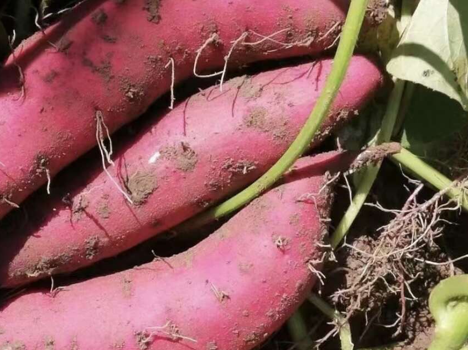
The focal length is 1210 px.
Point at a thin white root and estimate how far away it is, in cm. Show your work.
Pixel: (107, 152)
Edge pixels: (95, 113), (131, 206)
Apparent size = sqrt((131 - 95)^2 + (206 - 113)^2) = 100 px
True size: about 3.9 cm
Distance = focal length * true size / apparent size = 1210 * 3.9 / 100 = 47.2 cm
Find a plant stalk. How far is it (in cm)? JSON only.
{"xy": [394, 95], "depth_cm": 49.1}
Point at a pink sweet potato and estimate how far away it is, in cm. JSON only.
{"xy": [125, 314], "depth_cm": 48.2}
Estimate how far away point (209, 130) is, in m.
0.47
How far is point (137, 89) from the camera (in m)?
0.47
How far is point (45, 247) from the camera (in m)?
0.48
